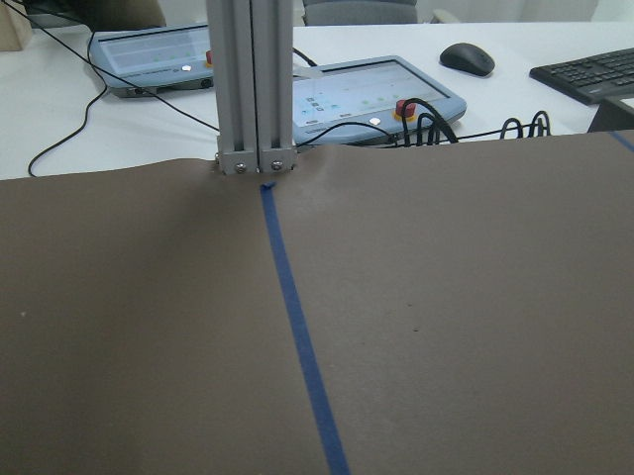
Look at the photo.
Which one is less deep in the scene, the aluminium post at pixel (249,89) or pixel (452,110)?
the aluminium post at pixel (249,89)
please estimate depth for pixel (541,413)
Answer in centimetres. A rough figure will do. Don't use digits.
twenty-six centimetres
